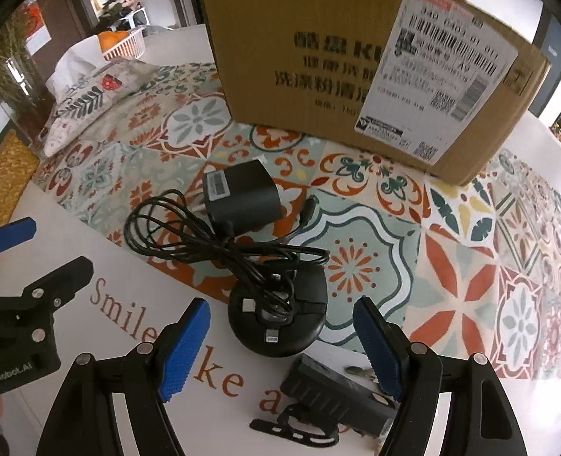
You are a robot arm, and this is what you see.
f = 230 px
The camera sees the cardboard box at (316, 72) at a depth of 14 centimetres.
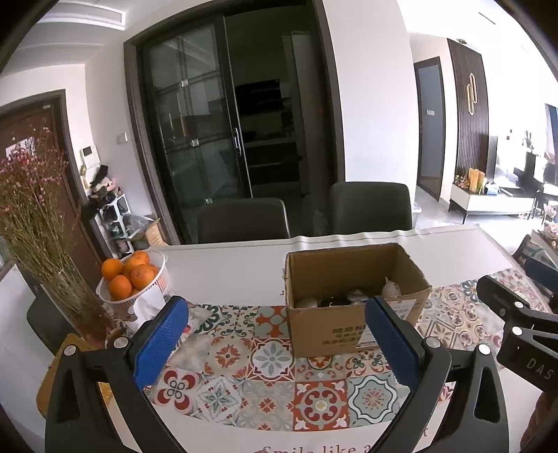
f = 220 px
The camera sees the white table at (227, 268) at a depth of 65 centimetres.
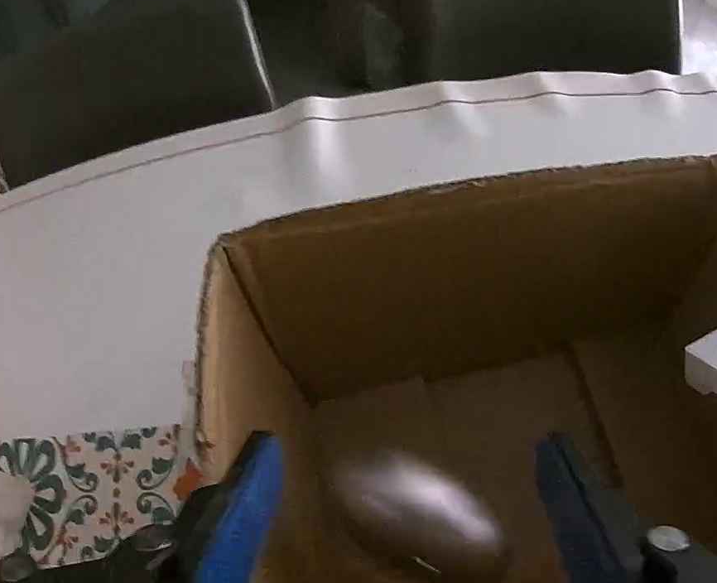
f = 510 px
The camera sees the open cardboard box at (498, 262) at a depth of 21 centimetres.
